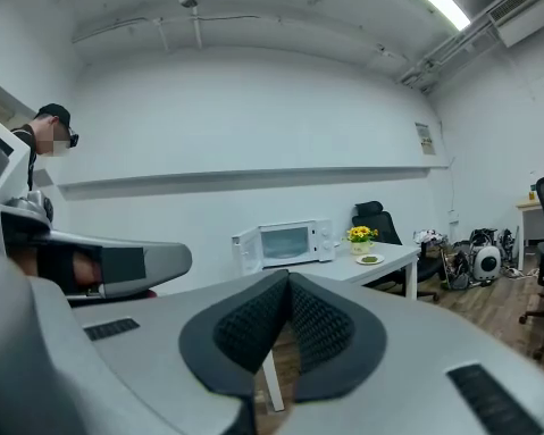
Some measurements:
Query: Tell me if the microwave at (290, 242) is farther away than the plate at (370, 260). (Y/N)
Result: Y
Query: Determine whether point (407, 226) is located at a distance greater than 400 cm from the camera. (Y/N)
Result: N
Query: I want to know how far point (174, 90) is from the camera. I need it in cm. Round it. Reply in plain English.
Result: The depth of point (174, 90) is 137 cm.
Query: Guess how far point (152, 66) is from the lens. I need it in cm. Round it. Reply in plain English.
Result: The distance from the camera to point (152, 66) is 131 cm.
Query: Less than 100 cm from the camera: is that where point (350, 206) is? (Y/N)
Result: N
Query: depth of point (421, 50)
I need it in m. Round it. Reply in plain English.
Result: The range from the camera to point (421, 50) is 1.25 m.
